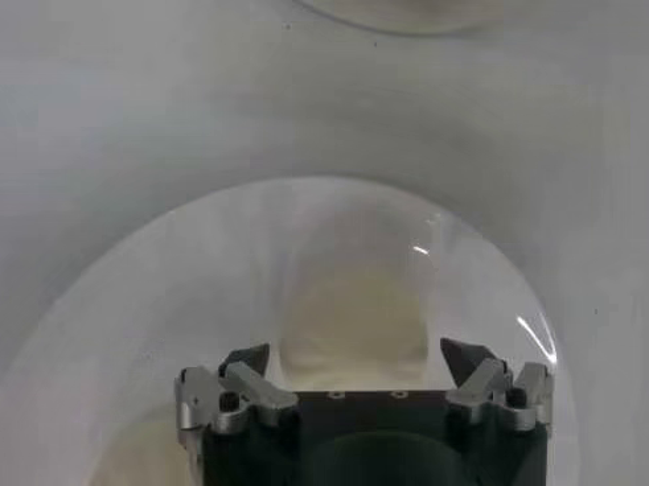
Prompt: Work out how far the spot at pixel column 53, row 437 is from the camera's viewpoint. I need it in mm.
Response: 200 mm

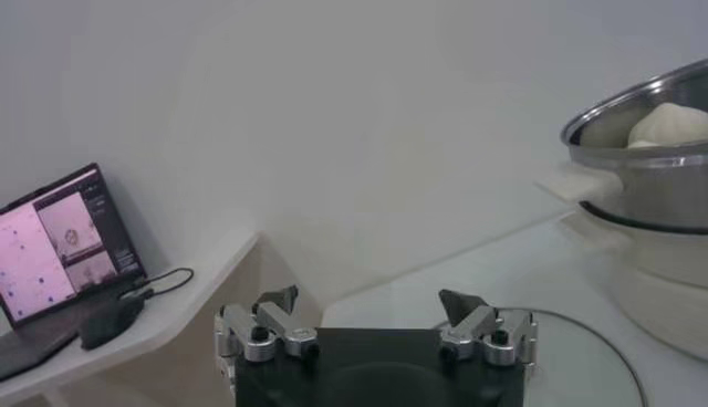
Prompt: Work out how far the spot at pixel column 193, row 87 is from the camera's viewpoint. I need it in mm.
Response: 683 mm

